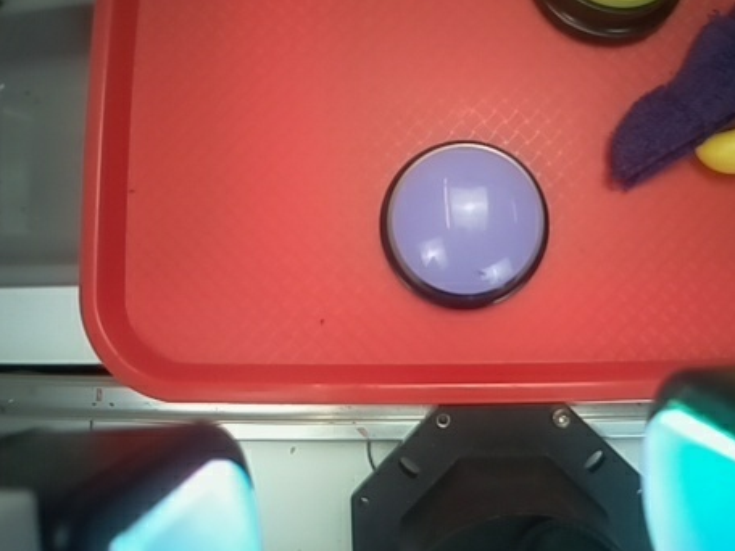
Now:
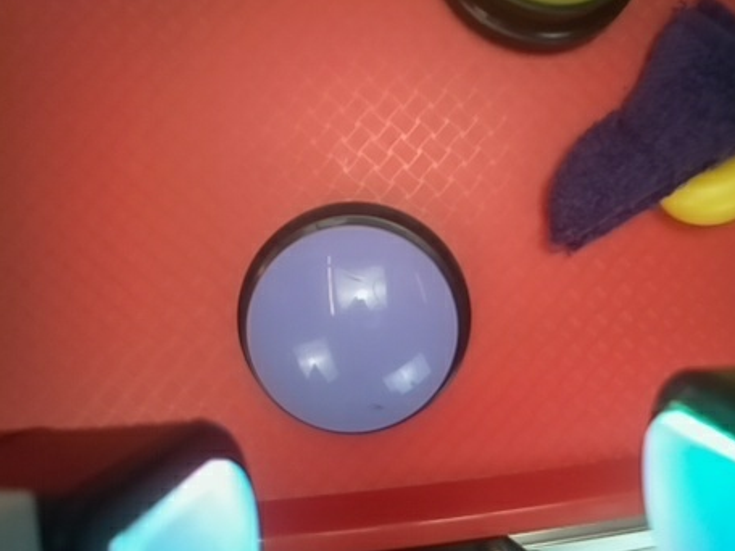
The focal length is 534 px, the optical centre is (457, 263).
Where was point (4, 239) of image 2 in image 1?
[220, 156]
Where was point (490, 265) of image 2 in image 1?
[565, 196]
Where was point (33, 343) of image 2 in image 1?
[231, 231]
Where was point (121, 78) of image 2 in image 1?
[313, 53]
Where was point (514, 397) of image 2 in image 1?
[579, 299]
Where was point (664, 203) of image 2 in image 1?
[699, 152]
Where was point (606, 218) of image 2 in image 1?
[653, 158]
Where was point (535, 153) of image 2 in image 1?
[601, 117]
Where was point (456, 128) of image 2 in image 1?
[543, 96]
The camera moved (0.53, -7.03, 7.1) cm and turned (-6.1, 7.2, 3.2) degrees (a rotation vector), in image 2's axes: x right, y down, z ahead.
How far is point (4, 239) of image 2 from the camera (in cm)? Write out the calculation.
Match in image 1: (220, 156)
Lens distortion: too large to triangulate
Depth ≈ 19.1 cm
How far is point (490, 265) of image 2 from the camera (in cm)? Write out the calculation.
Match in image 1: (565, 196)
Lens distortion: small
With the camera's turn undone = (565, 196) rotated by (6.1, -7.2, -3.2) degrees = (492, 135)
Shift in y = 135 − 265 = -130 px
Pixels from centre = 135 − 263 = -128 px
Depth = (focal length × move down − pixels from centre × move ahead) ÷ shift = (534 × (-7.03) − (-128) × 7.1) ÷ (-130) = (-3754.02 − (-908.8)) ÷ (-130) = -2845.22 ÷ (-130) = 21.9 cm
